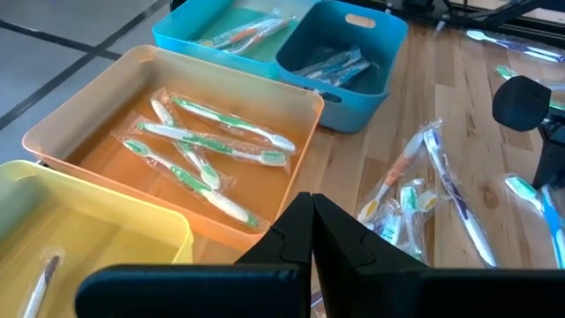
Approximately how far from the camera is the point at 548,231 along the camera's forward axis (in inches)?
12.31

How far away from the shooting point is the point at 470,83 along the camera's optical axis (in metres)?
0.467

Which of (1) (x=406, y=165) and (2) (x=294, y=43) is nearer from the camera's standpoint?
(1) (x=406, y=165)

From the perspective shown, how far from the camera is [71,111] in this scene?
30.7 cm

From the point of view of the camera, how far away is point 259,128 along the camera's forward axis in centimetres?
35.1

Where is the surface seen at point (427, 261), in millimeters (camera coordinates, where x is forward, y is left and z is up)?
(284, -143, -100)

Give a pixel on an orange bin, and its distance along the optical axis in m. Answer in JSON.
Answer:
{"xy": [79, 119], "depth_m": 0.317}

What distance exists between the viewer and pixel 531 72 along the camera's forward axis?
1.618ft

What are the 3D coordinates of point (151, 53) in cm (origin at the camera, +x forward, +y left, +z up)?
(37.2, 17.4, 14.1)

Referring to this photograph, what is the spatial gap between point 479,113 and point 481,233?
213 millimetres

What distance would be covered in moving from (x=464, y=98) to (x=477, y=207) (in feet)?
0.656

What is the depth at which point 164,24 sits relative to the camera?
40.4 centimetres

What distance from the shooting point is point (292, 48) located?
1.292 ft

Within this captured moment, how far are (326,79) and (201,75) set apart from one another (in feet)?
0.540

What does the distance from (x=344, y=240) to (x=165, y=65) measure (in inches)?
15.21

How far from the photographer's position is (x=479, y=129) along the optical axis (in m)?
0.404

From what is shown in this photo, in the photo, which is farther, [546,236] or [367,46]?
[367,46]

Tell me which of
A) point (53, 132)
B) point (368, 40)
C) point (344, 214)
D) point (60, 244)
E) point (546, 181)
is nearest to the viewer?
point (344, 214)
